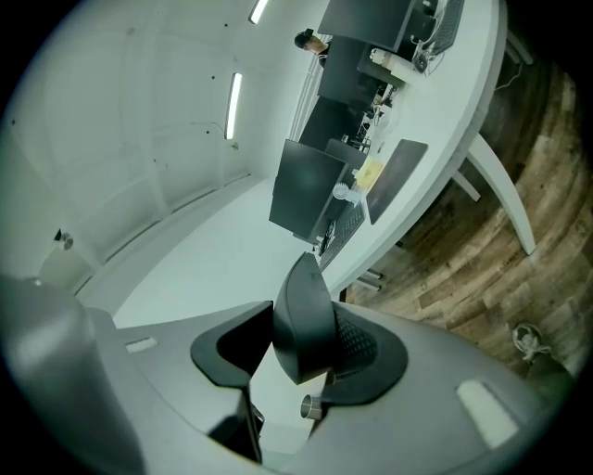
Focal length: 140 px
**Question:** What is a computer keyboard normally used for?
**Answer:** Typing text and commands

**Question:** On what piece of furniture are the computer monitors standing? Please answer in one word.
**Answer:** Desk

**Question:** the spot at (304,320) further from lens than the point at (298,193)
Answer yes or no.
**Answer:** No.

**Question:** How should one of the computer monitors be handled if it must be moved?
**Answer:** Disconnect its cables first, then hold it by the frame or stand without pressing on the screen.

